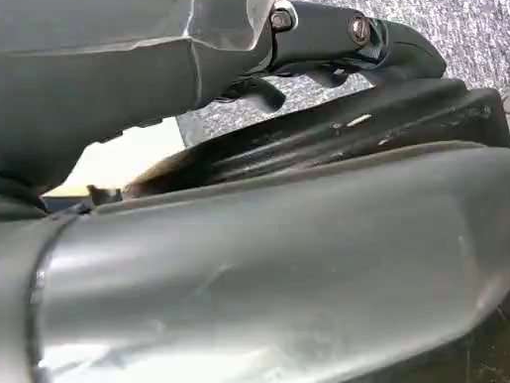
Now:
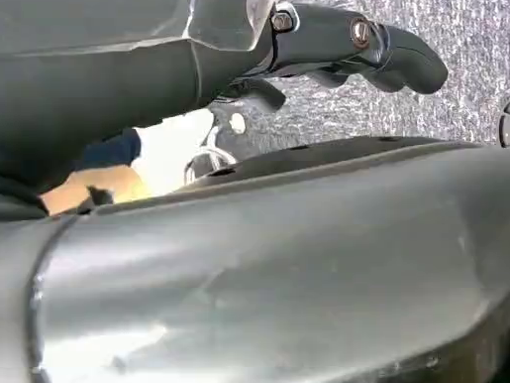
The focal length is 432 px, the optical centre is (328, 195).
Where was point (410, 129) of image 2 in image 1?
hidden
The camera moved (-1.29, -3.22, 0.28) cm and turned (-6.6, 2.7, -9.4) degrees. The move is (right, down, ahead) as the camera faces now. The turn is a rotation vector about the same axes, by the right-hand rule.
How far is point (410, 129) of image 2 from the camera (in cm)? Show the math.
In image 1: hidden, so can't triangulate
Estimated depth: about 74.1 cm
